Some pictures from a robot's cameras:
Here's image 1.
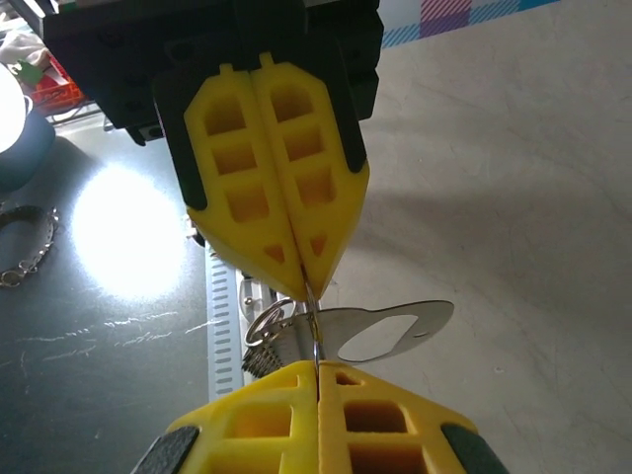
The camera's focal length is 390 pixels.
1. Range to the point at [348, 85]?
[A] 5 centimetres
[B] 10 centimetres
[B] 10 centimetres
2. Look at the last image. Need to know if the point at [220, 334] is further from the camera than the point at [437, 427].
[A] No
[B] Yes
[B] Yes
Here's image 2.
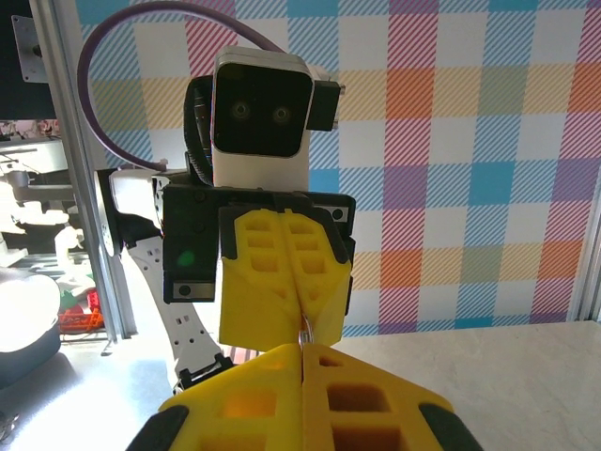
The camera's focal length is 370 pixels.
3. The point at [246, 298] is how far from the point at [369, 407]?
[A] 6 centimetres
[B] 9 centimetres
[A] 6 centimetres
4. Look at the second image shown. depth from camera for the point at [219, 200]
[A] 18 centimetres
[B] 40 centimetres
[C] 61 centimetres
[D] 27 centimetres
[A] 18 centimetres
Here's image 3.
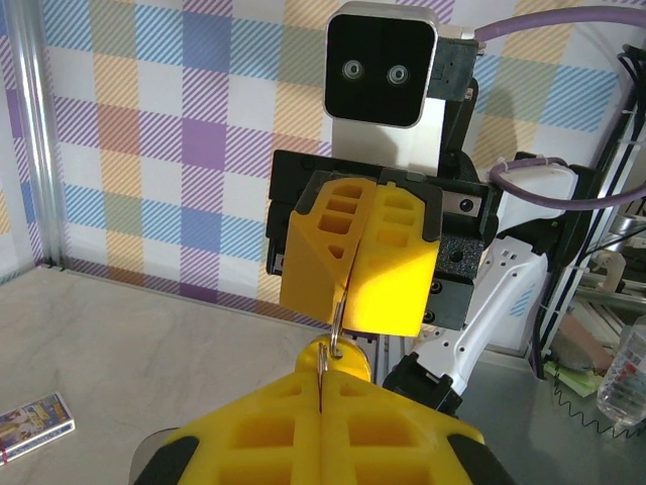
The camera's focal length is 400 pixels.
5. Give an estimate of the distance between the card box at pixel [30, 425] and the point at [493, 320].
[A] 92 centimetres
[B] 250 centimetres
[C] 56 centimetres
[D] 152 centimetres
[C] 56 centimetres
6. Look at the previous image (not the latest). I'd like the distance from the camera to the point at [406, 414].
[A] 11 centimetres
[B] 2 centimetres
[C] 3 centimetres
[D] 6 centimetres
[D] 6 centimetres
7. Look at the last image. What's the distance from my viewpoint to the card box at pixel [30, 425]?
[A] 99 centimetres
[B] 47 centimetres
[B] 47 centimetres
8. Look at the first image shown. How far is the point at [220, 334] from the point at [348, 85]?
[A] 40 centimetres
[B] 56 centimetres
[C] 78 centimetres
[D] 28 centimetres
[A] 40 centimetres
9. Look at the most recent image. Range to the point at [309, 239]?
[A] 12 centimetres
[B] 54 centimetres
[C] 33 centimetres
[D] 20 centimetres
[A] 12 centimetres
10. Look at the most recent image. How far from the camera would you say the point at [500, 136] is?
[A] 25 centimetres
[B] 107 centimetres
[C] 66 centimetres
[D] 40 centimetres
[C] 66 centimetres
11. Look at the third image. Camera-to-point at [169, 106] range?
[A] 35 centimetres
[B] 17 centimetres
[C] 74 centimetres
[C] 74 centimetres
